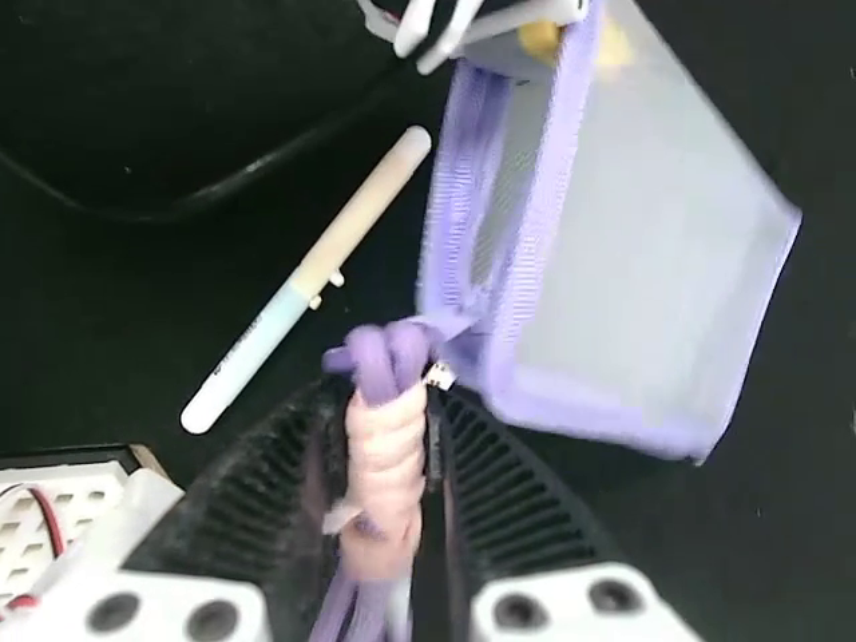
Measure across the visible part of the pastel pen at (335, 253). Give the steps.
True size ≈ 14.6 cm
Opposite edges: (193, 432), (429, 136)
Apparent size = sqrt((429 - 193)^2 + (432 - 136)^2) = 379 px
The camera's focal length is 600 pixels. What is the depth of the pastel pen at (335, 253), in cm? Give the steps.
Distance from the camera = focal length * true size / apparent size = 600 * 14.6 / 379 = 23.1 cm
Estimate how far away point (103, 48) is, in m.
0.207
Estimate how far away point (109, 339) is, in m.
0.214
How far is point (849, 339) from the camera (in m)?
0.346
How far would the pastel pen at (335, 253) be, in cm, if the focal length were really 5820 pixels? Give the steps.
Distance from the camera = focal length * true size / apparent size = 5820 * 14.6 / 379 = 224.2 cm
